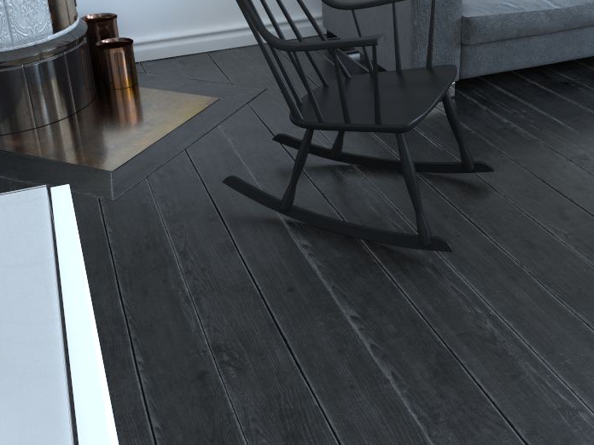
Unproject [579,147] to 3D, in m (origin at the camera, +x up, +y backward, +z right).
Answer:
(0.27, -2.67, 1.01)

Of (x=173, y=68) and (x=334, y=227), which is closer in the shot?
(x=334, y=227)

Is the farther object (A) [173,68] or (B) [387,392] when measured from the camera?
(A) [173,68]

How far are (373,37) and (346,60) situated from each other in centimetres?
181

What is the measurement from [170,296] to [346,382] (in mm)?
563

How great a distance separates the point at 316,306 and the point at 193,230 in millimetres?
539

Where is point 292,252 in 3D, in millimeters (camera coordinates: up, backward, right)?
(-84, -2184, -13)

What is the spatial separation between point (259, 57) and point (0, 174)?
4.89ft

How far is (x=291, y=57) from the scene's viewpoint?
2330 mm

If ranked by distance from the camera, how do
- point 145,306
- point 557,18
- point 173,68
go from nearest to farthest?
1. point 145,306
2. point 557,18
3. point 173,68

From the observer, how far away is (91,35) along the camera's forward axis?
11.3ft

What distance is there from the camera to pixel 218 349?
1.84 m

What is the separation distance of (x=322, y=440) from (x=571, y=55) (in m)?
2.31

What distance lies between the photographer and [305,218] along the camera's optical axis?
2303 mm

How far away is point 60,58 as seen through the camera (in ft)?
9.94

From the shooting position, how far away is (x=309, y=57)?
2.39m

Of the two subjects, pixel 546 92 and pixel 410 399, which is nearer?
pixel 410 399

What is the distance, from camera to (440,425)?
161 cm

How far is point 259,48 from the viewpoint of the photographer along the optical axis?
386 cm

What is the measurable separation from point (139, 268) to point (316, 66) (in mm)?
844

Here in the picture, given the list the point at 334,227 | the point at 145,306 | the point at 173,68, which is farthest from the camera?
the point at 173,68

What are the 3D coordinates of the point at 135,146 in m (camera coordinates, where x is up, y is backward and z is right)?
(0.29, -2.86, -0.62)

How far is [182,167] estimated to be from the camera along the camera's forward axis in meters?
2.69
